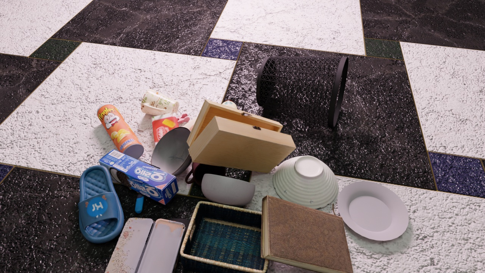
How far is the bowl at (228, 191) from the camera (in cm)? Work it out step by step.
Edge pixels: (201, 185), (253, 195)
Actual size parallel to the image plane ≈ 13.2 cm
Apparent size = √((253 - 201)² + (195 - 185)²) = 53 px
Focal length ≈ 350 px
Depth = focal length · actual size / apparent size = 350 · 13.2 / 53 = 87.2 cm
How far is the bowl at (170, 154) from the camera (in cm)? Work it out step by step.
Edge pixels: (176, 127), (175, 175)
Actual size parallel to the image plane ≈ 13.1 cm
Apparent size = √((176 - 175)² + (175 - 127)²) = 48 px
Depth = focal length · actual size / apparent size = 350 · 13.1 / 48 = 95.5 cm
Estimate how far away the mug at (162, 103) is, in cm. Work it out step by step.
Edge pixels: (141, 99), (177, 111)
Actual size parallel to the image plane ≈ 11.7 cm
Apparent size = √((177 - 141)² + (111 - 99)²) = 38 px
Depth = focal length · actual size / apparent size = 350 · 11.7 / 38 = 107.8 cm
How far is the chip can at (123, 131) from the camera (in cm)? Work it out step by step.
Edge pixels: (101, 106), (138, 159)
Actual size parallel to the image plane ≈ 19.0 cm
Apparent size = √((138 - 101)² + (159 - 106)²) = 65 px
Depth = focal length · actual size / apparent size = 350 · 19.0 / 65 = 102.3 cm
